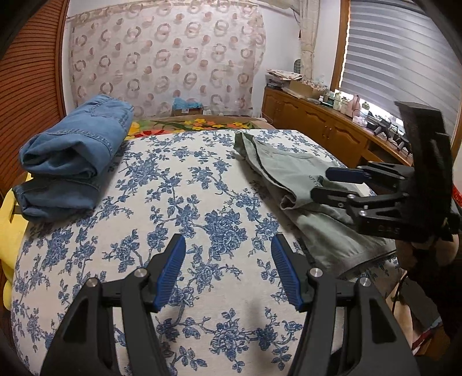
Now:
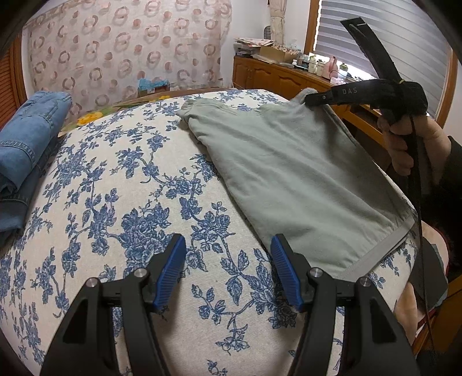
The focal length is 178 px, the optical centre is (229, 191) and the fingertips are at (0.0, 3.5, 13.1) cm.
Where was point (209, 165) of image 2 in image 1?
[263, 189]
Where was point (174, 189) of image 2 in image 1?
[241, 202]
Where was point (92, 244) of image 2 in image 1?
[180, 230]
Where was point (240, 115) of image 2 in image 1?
[281, 154]
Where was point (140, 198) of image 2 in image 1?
[217, 204]
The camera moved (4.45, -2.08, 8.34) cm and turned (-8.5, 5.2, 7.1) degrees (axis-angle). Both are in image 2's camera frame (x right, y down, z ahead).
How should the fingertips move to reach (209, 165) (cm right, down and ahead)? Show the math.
Same point in image 1: (263, 189)
Lens distortion: small
Corrected for the turn = (263, 189) rotated by (8.5, -5.2, -7.1) degrees = (245, 159)
Disparity in x = 245 − 209 = 36 px
Pixels from centre = 245 − 229 = 16 px
Depth = (focal length × move right − pixels from centre × move ahead) / disparity = (178 × 4.45 − 16 × 8.34) / 36 = (792.1 − 133.44) / 36 = 658.66 / 36 = 18.3 cm
Right of the camera = (x − centre x) × depth / focal length = (209 − 229) × 18.3 / 178 = -2.1 cm
Down from the camera = (y − centre y) × depth / focal length = (165 − 191) × 18.3 / 178 = -2.7 cm
From the fingertips = (right, down, depth) − fingertips = (-2.1, -2.7, 18.3) − (0.0, 3.5, 13.1) = (-2.1, -6.2, 5.2) cm
Between the fingers? no
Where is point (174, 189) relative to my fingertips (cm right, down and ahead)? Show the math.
Same point in image 1: (241, 202)
Lens distortion: small
Corrected for the turn = (241, 202) rotated by (8.5, -5.2, -7.1) degrees = (224, 175)
Disparity in x = 224 − 174 = 50 px
Pixels from centre = 224 − 229 = -5 px
Depth = (focal length × move right − pixels from centre × move ahead) / disparity = (178 × 4.45 − (-5) × 8.34) / 50 = (792.1 − (-41.7)) / 50 = 833.8 / 50 = 16.7 cm
Right of the camera = (x − centre x) × depth / focal length = (174 − 229) × 16.7 / 178 = -5.2 cm
Down from the camera = (y − centre y) × depth / focal length = (189 − 191) × 16.7 / 178 = -0.2 cm
From the fingertips = (right, down, depth) − fingertips = (-5.2, -0.2, 16.7) − (0.0, 3.5, 13.1) = (-5.2, -3.7, 3.6) cm
Between the fingers? no
